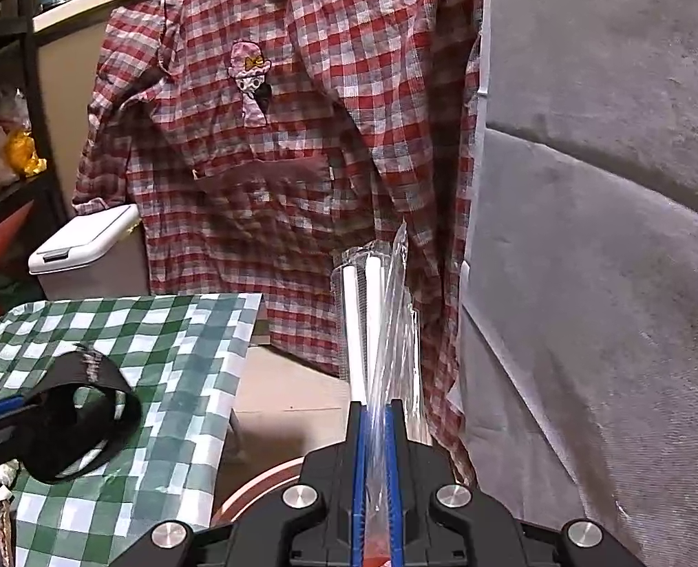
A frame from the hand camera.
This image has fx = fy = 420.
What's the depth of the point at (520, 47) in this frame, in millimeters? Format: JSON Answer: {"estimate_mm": 276}
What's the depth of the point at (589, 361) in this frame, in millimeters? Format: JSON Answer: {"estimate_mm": 213}
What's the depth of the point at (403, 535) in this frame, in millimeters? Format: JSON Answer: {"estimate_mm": 68}
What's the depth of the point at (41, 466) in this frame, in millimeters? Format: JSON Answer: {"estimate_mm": 125}
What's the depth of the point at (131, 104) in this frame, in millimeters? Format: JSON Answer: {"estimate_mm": 688}
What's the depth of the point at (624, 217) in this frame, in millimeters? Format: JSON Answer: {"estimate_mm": 177}
